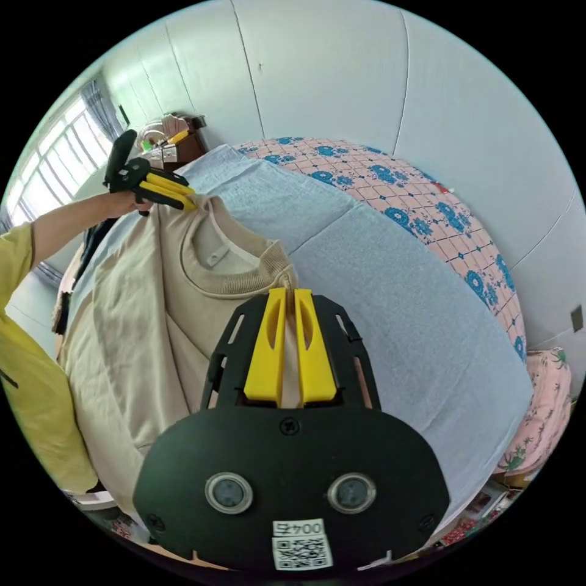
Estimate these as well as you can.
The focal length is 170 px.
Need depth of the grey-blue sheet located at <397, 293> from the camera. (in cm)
Somewhere near 18.8 centimeters.
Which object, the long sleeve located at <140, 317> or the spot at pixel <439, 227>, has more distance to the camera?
I'd go with the spot at pixel <439, 227>.
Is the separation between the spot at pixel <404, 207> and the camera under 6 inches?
No
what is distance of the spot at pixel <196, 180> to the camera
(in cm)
It's about 34.4 centimeters away.
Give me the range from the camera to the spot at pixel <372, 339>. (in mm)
That's 170 millimeters.
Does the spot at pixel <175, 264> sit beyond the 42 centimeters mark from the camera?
No
